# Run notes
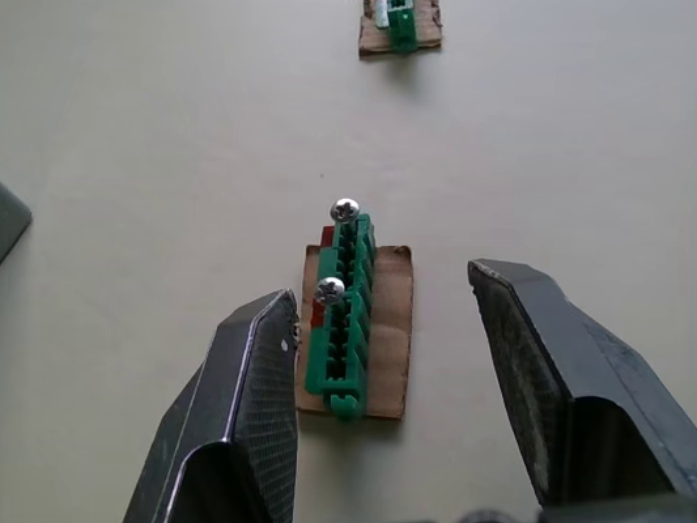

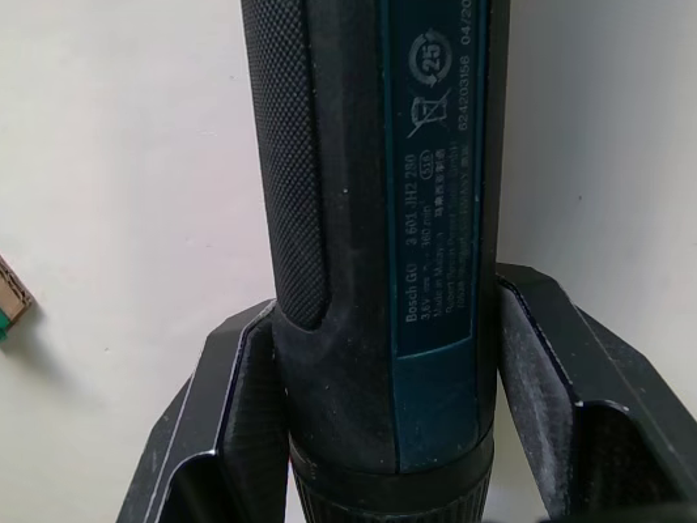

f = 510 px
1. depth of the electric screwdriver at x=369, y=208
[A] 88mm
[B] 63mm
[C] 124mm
B
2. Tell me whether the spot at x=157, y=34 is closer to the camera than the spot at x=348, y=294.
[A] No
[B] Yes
A
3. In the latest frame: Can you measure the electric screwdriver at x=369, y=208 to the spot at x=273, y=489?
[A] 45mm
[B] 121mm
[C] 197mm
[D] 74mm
A
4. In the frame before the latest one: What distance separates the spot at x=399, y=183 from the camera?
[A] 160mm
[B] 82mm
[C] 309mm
A
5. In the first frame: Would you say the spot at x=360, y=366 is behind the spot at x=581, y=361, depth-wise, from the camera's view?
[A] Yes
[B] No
A
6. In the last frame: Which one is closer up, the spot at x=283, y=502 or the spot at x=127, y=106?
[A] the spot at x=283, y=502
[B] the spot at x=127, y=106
A
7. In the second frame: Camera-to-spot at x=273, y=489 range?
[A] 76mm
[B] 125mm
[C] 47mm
A
